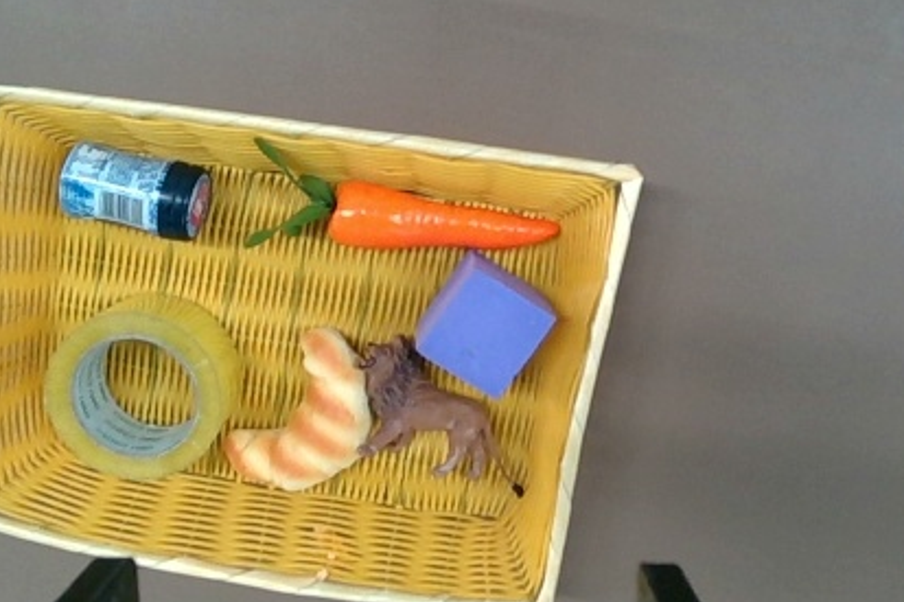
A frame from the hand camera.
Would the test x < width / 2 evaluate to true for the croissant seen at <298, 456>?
yes
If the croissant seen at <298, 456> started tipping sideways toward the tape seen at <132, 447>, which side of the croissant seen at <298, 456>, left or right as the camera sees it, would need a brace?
left
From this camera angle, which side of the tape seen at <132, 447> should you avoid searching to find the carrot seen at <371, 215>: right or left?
left
